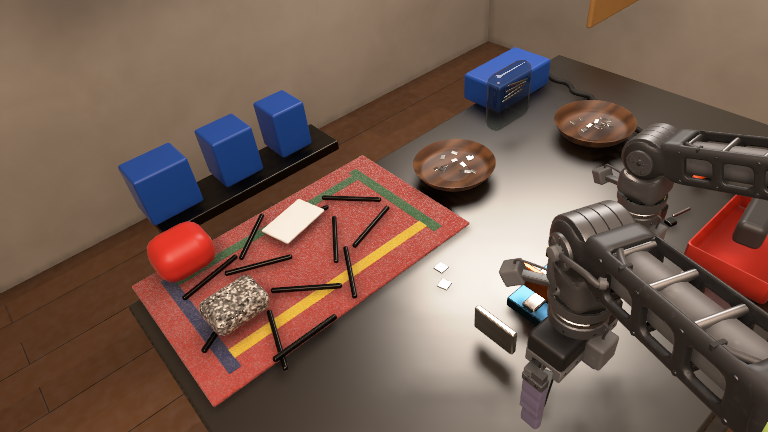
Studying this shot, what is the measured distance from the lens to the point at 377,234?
132.6 centimetres

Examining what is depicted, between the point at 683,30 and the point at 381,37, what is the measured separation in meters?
1.608

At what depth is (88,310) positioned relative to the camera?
232.5cm

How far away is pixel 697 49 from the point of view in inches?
110.17

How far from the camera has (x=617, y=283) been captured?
1.526 feet

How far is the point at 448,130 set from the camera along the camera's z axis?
164.9 cm

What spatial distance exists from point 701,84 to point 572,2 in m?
0.865

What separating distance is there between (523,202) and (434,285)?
13.81 inches

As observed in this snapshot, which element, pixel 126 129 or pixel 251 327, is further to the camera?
pixel 126 129

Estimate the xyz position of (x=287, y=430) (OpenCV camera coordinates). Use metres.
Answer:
(-0.174, 0.386, 0.983)

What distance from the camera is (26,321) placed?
231.2 centimetres

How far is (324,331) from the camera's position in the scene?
1139 mm

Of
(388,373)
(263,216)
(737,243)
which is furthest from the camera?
(263,216)

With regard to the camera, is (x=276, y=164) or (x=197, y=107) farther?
(x=197, y=107)

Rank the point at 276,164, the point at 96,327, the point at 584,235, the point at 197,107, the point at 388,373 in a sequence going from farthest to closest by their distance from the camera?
the point at 197,107
the point at 96,327
the point at 276,164
the point at 388,373
the point at 584,235

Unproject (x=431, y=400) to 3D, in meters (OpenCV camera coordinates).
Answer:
(0.087, 0.338, 1.000)

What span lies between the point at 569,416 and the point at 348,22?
2.548 meters

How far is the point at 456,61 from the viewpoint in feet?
12.095

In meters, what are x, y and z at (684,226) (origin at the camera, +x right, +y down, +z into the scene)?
(0.694, 0.024, 1.263)

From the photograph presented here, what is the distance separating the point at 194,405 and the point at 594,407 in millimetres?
735

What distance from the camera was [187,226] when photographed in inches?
50.42

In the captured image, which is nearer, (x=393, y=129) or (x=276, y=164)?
(x=276, y=164)

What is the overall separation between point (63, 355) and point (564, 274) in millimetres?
2224
